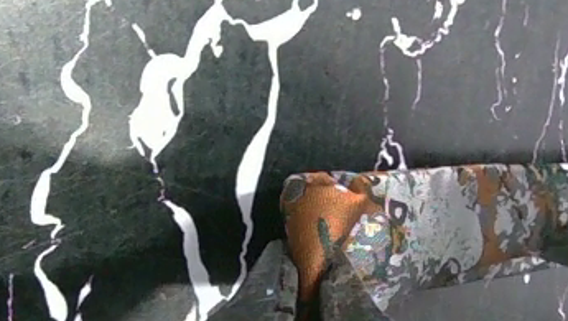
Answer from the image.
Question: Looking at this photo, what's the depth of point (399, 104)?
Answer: 19.1 cm

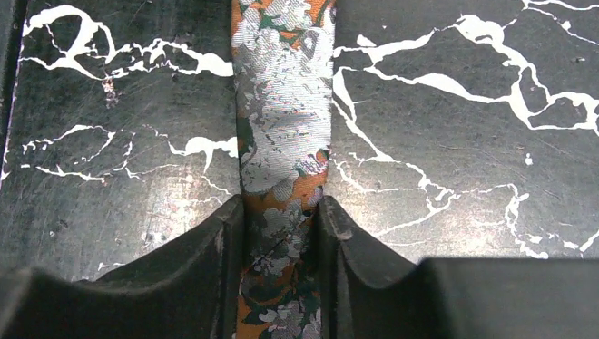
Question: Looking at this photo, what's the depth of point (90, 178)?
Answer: 15.2 cm

